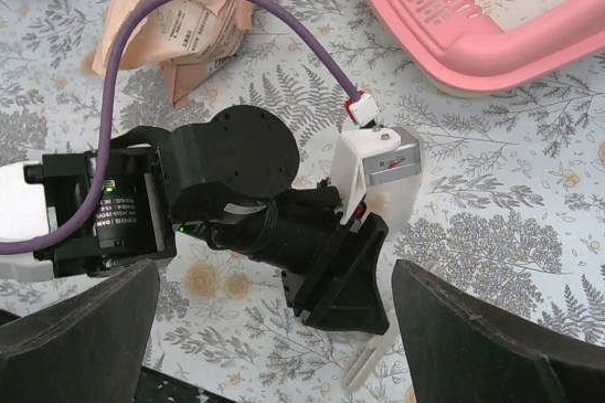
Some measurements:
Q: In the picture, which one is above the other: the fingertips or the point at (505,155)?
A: the point at (505,155)
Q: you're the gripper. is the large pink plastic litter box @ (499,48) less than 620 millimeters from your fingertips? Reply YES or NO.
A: YES
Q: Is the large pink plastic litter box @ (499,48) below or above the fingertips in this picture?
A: above
